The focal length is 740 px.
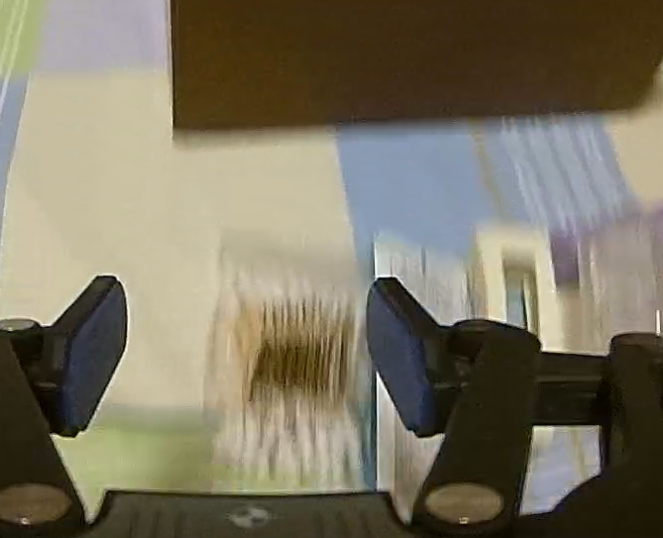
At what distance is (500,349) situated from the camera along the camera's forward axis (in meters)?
0.099

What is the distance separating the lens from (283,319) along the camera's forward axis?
0.260 m

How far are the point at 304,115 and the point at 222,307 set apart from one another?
9.6cm

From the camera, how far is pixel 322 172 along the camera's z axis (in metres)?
0.315

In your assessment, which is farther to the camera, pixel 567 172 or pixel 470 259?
pixel 567 172

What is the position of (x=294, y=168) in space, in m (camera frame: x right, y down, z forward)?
(-0.016, -0.043, 0.314)

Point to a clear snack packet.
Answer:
(293,355)

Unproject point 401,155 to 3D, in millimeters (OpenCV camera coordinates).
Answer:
(32, -50, 327)

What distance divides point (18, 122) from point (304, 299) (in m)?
0.153

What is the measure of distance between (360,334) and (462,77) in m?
0.125

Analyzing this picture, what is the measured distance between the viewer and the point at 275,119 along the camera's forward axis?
12.24 inches

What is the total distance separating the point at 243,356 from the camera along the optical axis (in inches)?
9.93

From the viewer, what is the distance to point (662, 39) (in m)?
0.314

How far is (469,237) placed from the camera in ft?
1.012

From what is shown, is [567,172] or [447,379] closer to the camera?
[447,379]

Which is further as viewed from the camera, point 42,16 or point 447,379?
point 42,16

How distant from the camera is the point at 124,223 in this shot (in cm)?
28.6

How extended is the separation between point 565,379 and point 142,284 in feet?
0.671
